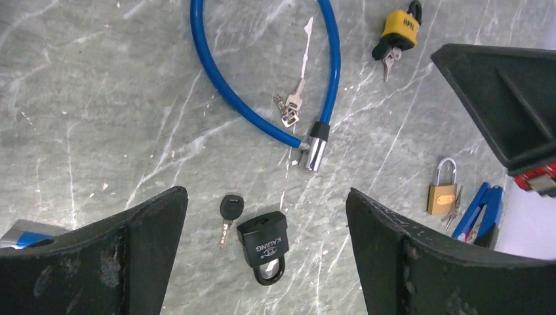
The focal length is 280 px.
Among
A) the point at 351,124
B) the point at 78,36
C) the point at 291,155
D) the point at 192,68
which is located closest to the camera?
the point at 78,36

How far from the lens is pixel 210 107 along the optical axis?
29.8 centimetres

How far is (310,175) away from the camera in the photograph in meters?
0.37

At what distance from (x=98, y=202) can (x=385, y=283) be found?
0.26 meters

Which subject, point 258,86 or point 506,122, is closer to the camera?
point 506,122

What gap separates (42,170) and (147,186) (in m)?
0.08

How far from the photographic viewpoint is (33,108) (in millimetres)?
230

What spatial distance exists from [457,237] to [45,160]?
64.7 cm

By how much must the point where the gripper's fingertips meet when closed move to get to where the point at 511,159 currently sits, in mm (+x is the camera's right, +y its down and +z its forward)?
(137, -17, 7)

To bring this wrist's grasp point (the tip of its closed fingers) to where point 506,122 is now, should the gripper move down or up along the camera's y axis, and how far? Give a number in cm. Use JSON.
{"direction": "up", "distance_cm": 3.9}

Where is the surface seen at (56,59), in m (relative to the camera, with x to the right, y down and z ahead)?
(-0.184, -0.083, 0.233)

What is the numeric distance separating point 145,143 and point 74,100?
0.07 metres

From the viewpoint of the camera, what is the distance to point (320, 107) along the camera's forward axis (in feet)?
1.19

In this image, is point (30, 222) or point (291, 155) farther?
point (291, 155)

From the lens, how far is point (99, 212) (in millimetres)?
263

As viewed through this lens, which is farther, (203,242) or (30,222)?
(203,242)

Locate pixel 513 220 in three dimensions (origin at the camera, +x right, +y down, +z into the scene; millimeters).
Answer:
(572, 149, 679)

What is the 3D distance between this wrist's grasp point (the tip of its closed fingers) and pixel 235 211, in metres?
0.18

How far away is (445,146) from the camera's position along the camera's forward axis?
499mm

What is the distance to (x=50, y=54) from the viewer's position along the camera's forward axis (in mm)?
231

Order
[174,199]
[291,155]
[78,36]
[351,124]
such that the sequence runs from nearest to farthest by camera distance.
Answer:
[174,199] < [78,36] < [291,155] < [351,124]

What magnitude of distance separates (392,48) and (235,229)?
318 mm

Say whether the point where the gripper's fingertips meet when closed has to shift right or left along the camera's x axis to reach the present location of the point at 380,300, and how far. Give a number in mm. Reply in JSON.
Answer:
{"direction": "right", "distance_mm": 42}

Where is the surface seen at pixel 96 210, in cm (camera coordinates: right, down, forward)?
(-16.9, 4.8, 26.2)

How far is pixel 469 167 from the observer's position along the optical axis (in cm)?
54.6

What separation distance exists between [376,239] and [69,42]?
0.917ft

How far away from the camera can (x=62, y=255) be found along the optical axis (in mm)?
64
